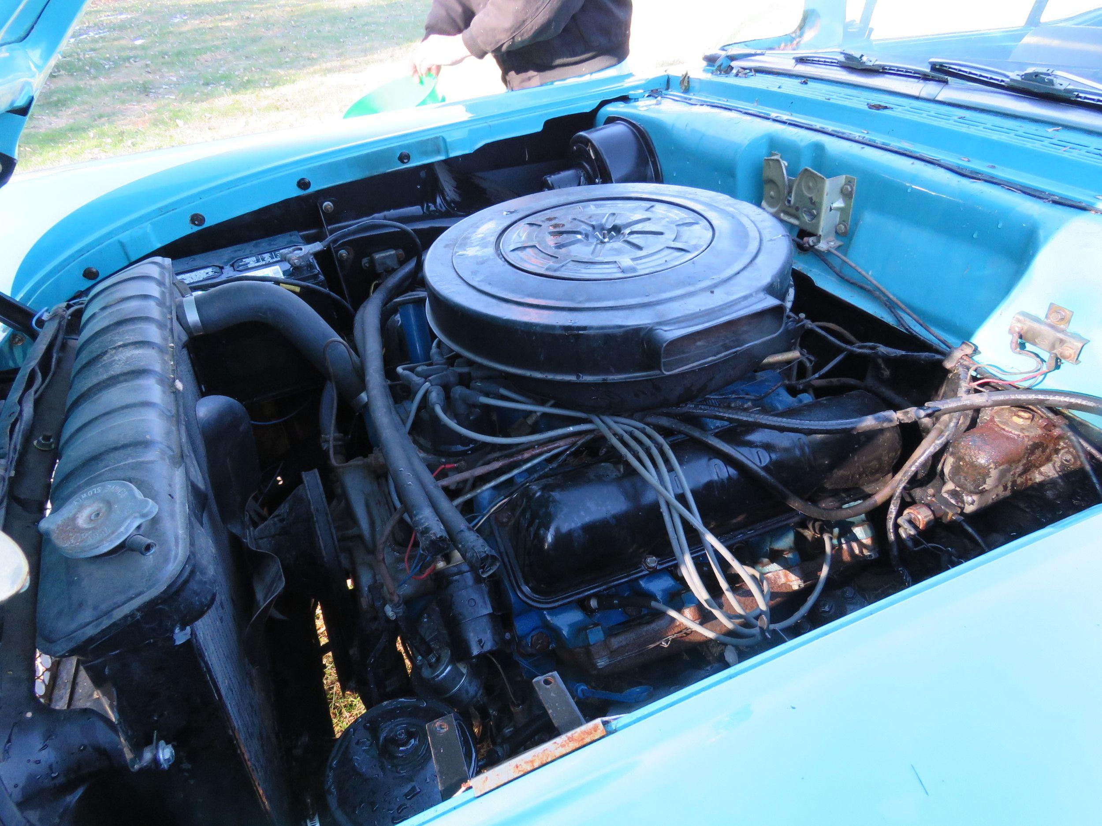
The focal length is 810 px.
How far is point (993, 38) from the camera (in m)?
1.176
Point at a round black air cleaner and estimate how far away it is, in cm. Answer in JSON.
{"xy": [613, 293], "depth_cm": 78.3}
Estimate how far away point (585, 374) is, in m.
0.764
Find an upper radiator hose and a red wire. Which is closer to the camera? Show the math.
Upper radiator hose: at (282, 320), depth ≈ 97.4 cm
Red wire: at (415, 534), depth ≈ 84.5 cm
Comparison: 84.5 < 97.4
Closer to the camera: red wire
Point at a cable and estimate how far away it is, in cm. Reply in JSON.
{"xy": [508, 438], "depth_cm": 80.9}
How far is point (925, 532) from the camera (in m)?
0.831
